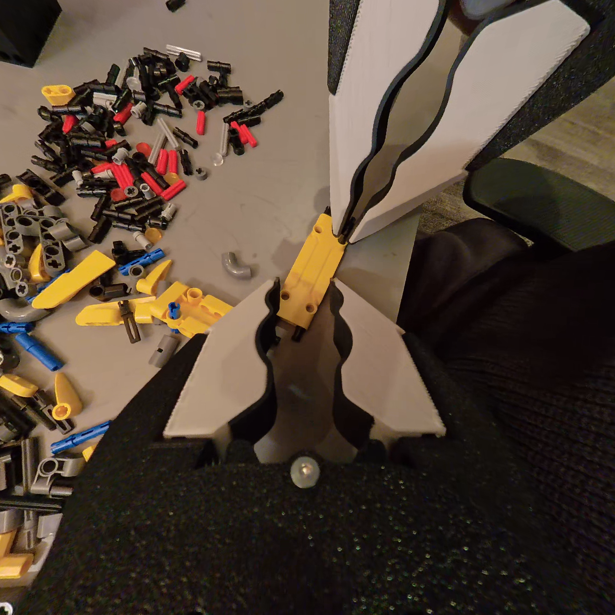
(1) Measure the straight-line distance from the surface at (147, 415) to the surface at (431, 413).
A) 2.6 cm
B) 5.2 cm
C) 3.6 cm
D) 7.4 cm
Solution: D) 7.4 cm
(2) What's the camera depth reading for the surface at (9, 231)?
A) 8.3 cm
B) 13.2 cm
Solution: B) 13.2 cm
(3) which one closer to camera, the surface at (581, 159) or the surface at (488, 1)?
A) the surface at (581, 159)
B) the surface at (488, 1)
Solution: B) the surface at (488, 1)
(4) Where along the depth axis is the surface at (308, 257), counting from the camera?
A) 15.5 cm
B) 24.5 cm
Solution: A) 15.5 cm
(5) Depth check: is the surface at (521, 147) in front of the surface at (431, 413) from the camera's point of view?
A) Yes
B) No
Solution: B) No
(6) How far into the scene is the surface at (147, 415), counting from the camera?
A) 6.6 cm
B) 11.2 cm
C) 3.9 cm
Solution: A) 6.6 cm
